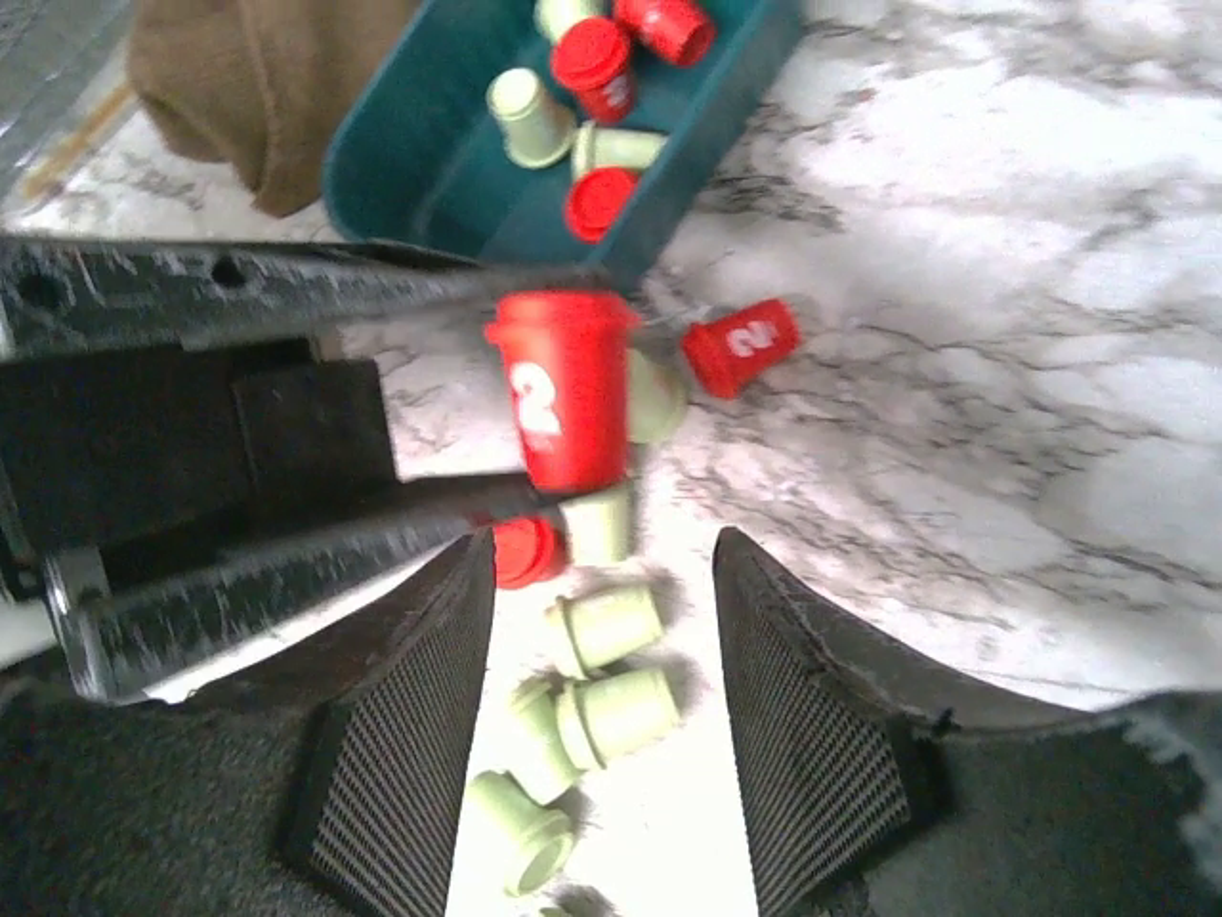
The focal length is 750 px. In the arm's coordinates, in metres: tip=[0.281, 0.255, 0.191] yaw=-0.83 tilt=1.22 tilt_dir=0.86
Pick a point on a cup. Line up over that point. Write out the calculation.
Cup: pixel (728, 352)
Spot straight below the gripper: (737, 634)
Error right in the picture ≈ 0.008 m
Error up in the picture ≈ 0.108 m
Picture right, in the arm's axes = (cos(yaw), sin(yaw)) = (cos(-0.83), sin(-0.83)) = (0.675, -0.738)
Picture up, in the arm's axes = (-sin(yaw), cos(yaw)) = (0.738, 0.675)
Move = error right · picture right + error up · picture up = 0.008 · (0.675, -0.738) + 0.108 · (0.738, 0.675) = (0.085, 0.067) m
New position = tip + move = (0.281, 0.255) + (0.085, 0.067) = (0.366, 0.322) m
Length of the move = √(0.085² + 0.067²) = 0.108 m
Lined up already (within 0.02 m)? 0.108 ≥ 0.02, so no
